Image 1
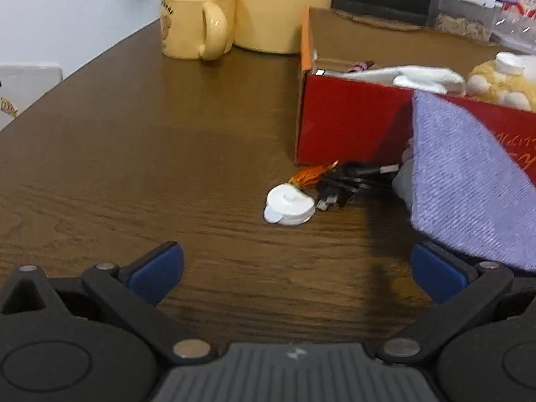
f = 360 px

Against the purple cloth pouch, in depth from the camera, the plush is farther.
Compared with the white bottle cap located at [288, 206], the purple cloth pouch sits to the right in the photo.
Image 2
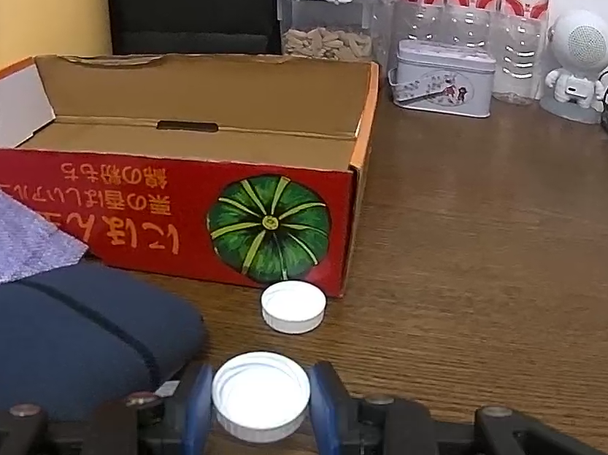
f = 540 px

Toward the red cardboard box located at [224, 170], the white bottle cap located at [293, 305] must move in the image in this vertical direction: up.
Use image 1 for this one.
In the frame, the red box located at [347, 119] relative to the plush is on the left.
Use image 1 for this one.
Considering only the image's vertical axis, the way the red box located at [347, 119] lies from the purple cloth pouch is up.
